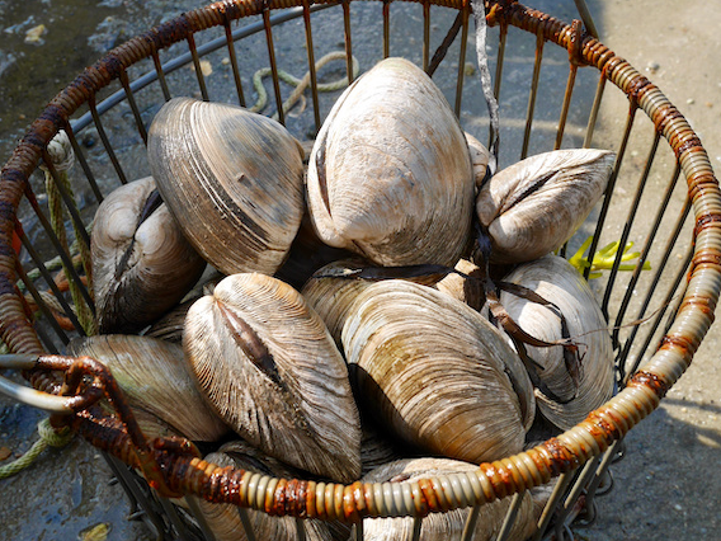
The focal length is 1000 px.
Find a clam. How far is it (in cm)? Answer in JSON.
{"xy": [391, 170], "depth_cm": 48.0}
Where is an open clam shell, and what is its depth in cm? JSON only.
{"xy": [274, 375], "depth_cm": 42.4}
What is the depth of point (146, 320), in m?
0.526
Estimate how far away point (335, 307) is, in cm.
48.5
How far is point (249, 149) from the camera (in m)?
0.498
